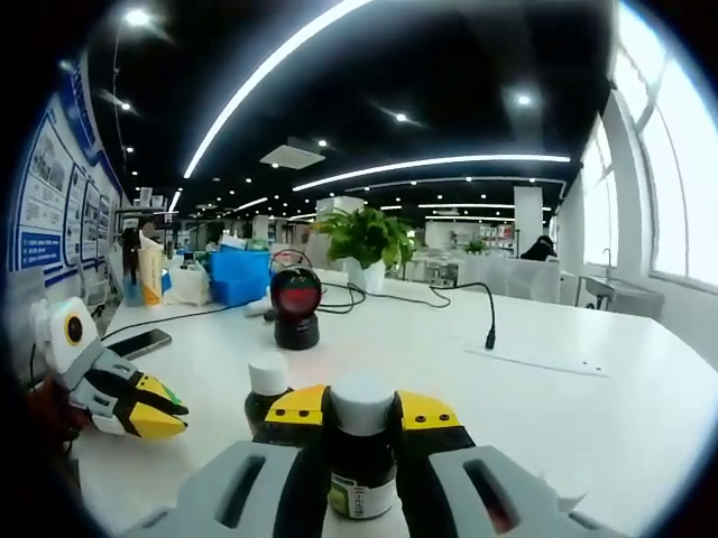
pixel (203, 183) observed depth (meters)	4.7
pixel (241, 215) distance from lens (meters)	5.3
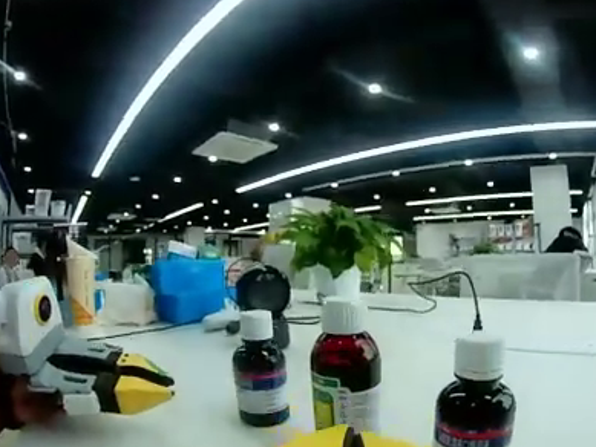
pixel (206, 66) observed depth (meters)	3.0
pixel (307, 430) distance from lens (meters)	0.2
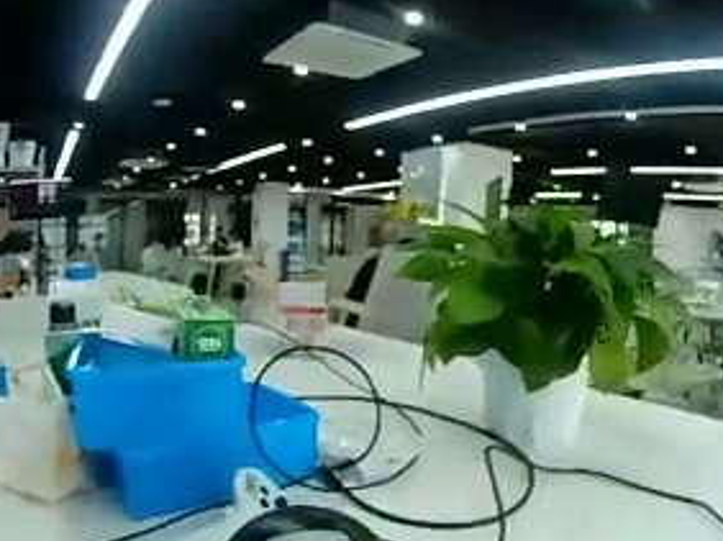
pixel (585, 324) observed depth (meters)	0.6
pixel (573, 167) distance from lens (meters)	4.8
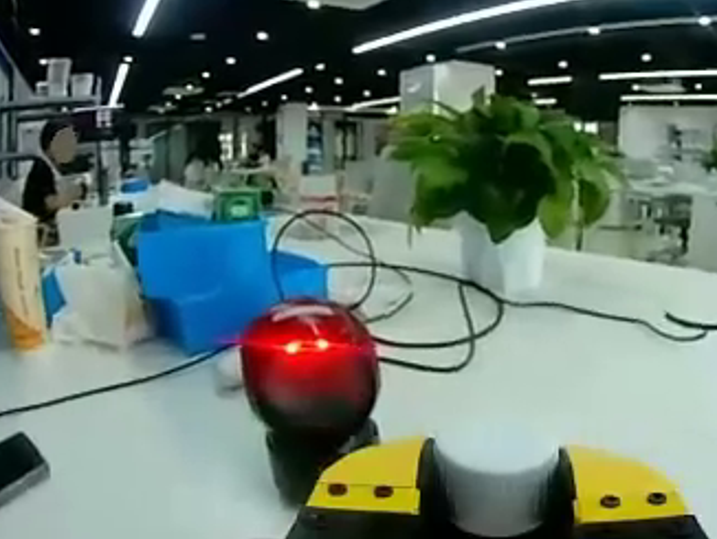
pixel (423, 157) observed depth (meters)	0.6
pixel (480, 20) distance from lens (meters)	4.3
